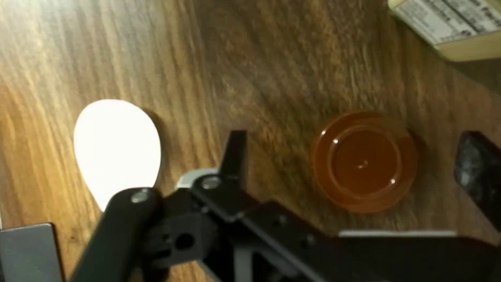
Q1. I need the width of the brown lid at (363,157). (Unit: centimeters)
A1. Somewhere near 4.4 cm.

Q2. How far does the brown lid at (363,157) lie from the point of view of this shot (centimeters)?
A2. Somewhere near 16.6 cm.

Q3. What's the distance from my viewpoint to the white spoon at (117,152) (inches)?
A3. The camera is 6.8 in from the white spoon at (117,152).

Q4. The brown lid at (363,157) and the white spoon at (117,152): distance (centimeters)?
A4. ~10.6 cm

